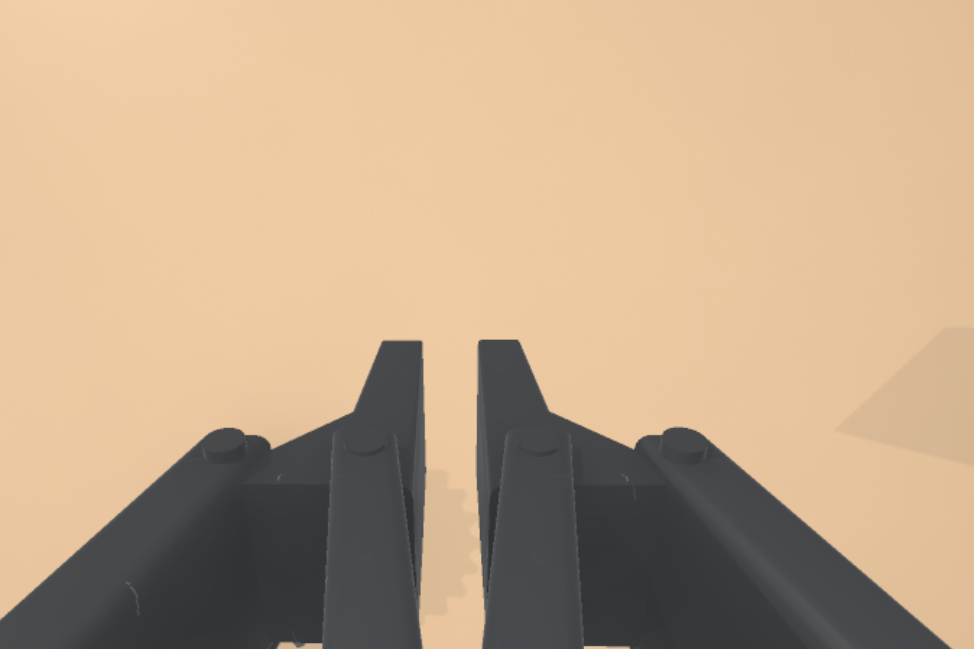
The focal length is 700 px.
the spot at pixel (x=733, y=5) offset left or right of the jaws: right by 61 mm
horizontal and vertical gripper correction for the spot at pixel (x=973, y=182): right by 113 mm, up by 18 mm
alignment offset from the gripper's centerline to the spot at pixel (x=33, y=419): left by 95 mm, down by 32 mm
vertical error from the tool axis to the spot at pixel (x=733, y=5), wrist view: up by 52 mm
tool tip to the spot at pixel (x=733, y=5) along axis: 84 mm
fingertip plane to the spot at pixel (x=973, y=182): 66 mm
